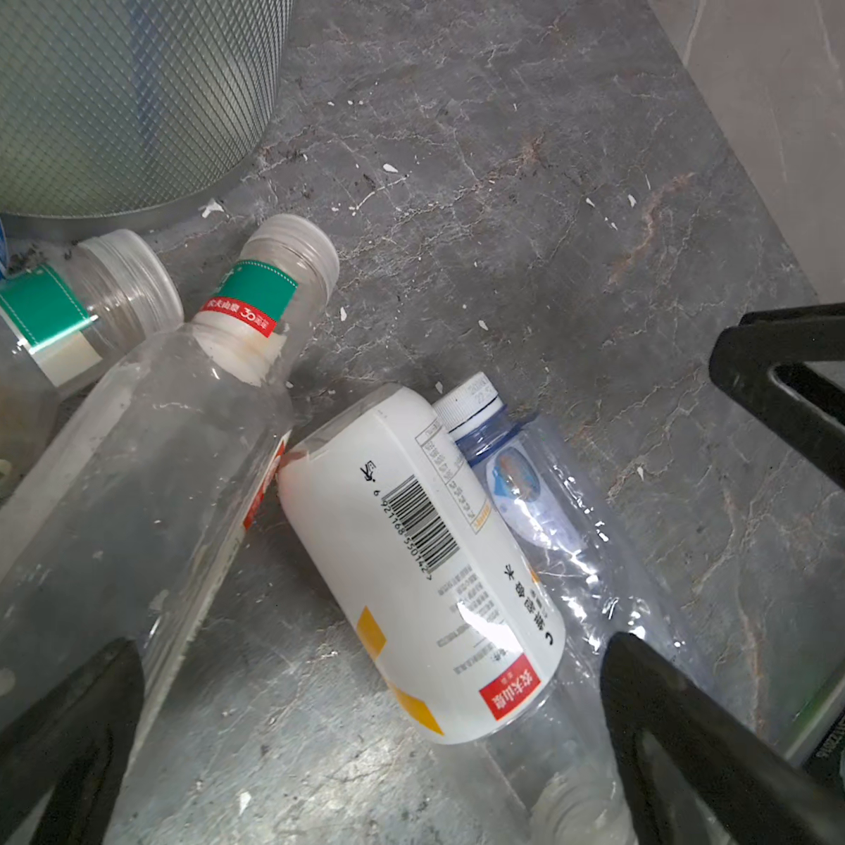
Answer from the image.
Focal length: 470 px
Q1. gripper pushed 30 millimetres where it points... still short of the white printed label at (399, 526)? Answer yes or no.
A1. yes

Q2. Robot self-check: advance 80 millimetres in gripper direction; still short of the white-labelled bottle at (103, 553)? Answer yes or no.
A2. no

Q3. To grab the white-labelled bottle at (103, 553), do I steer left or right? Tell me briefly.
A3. It's left for the white-labelled bottle at (103, 553).

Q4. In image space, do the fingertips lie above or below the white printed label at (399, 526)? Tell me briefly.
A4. The fingertips appear below the white printed label at (399, 526) in the picture.

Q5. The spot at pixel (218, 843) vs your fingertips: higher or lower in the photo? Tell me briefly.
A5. In the photo, the spot at pixel (218, 843) appears lower than the fingertips.

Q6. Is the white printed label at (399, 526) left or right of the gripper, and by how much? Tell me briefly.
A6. Maybe 9 millimetres to the right.

